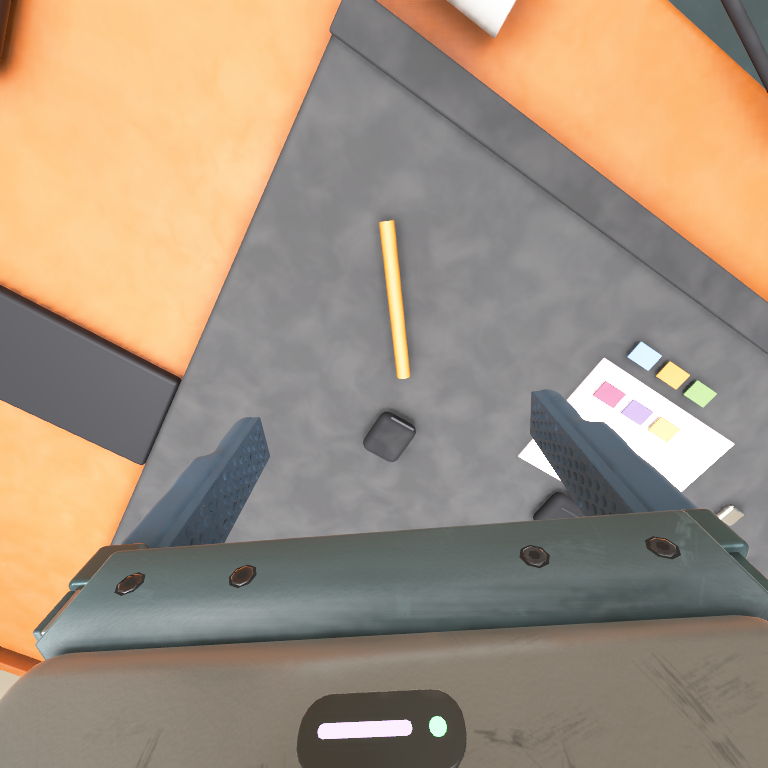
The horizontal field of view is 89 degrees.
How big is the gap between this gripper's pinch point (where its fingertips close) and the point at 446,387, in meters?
0.32

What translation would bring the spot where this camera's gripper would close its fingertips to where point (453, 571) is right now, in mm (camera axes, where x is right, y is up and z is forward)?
(7, -14, -99)

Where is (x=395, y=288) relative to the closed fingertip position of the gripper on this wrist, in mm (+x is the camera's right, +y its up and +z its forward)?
(8, 120, 254)

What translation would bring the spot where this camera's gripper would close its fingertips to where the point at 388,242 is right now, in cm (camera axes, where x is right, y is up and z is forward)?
(0.0, 16.3, 23.7)

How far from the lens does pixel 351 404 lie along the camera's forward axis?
19.22 inches

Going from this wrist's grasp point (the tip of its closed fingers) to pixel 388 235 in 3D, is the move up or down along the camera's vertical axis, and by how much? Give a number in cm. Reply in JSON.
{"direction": "up", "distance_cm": 16.9}

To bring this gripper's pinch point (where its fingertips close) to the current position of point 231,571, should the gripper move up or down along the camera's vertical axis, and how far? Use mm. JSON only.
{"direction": "down", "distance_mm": 16}

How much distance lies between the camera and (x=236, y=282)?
435mm

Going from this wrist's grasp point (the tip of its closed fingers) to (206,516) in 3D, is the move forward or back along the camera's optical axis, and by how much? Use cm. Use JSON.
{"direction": "back", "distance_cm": 4.9}

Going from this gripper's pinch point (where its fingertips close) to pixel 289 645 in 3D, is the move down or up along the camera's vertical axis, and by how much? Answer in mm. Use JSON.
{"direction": "down", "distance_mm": 20}

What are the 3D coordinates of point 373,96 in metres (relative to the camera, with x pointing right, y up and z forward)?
(-0.010, 0.271, 0.366)

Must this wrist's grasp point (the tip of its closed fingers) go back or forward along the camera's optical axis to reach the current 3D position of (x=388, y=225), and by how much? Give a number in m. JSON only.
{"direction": "forward", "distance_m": 0.231}

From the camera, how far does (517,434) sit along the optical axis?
0.50m

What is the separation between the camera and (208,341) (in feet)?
1.51

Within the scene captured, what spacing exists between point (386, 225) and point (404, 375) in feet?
0.54

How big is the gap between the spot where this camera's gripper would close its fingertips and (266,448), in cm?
5.6

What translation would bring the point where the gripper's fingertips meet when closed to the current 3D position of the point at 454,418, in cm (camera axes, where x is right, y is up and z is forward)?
(8.5, -2.7, 32.9)

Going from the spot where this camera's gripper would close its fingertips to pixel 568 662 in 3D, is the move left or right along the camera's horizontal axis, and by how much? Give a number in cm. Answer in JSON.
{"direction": "right", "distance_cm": 1.8}
